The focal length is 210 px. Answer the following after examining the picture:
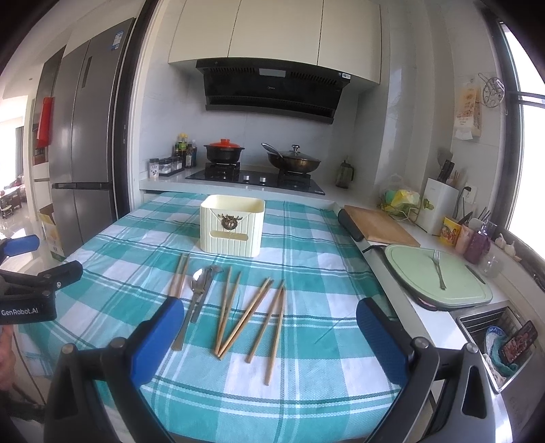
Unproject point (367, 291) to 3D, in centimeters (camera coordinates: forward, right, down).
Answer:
(45.6, 23.7, 13.4)

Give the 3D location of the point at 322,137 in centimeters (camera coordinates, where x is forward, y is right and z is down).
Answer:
(134.6, 37.7, -70.6)

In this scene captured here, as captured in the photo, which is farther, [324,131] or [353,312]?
[324,131]

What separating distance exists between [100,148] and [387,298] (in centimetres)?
142.3

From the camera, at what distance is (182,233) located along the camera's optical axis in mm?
611

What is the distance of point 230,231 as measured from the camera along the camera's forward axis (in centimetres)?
50.9

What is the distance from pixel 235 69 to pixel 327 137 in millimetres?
791

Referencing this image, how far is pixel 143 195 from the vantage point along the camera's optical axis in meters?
0.987

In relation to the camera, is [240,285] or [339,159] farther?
[339,159]

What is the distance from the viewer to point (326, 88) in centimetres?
102.9

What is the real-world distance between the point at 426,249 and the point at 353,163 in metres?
0.923

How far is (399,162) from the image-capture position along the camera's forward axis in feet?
3.040

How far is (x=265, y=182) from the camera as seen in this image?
1101 millimetres

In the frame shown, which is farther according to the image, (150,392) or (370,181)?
(370,181)

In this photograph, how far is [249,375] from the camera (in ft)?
0.825

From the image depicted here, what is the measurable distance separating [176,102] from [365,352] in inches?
62.38

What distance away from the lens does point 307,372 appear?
26.3cm

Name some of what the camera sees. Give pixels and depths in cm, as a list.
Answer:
- wooden board [378, 227]: 65.1 cm
- green board [413, 267]: 43.5 cm
- stove [255, 179]: 114.1 cm
- worktop [385, 273]: 44.9 cm
- teal-and-white checked cloth [307, 392]: 23.0 cm
